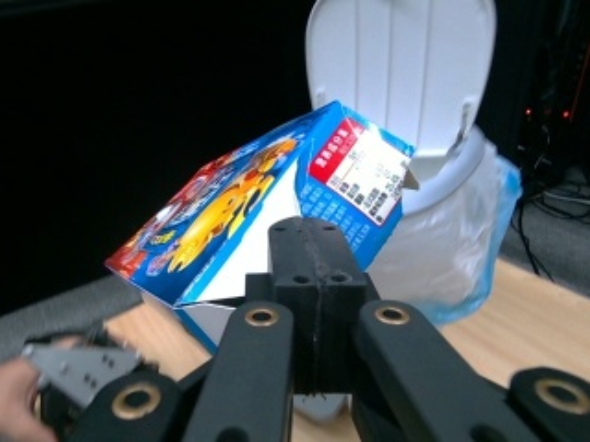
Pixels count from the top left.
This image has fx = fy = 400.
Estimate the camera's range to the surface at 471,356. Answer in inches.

About 17.9 inches.

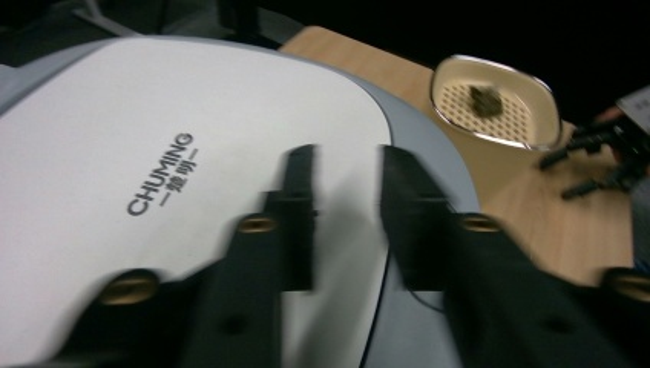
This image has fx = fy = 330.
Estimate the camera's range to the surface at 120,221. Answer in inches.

About 4.1 inches.

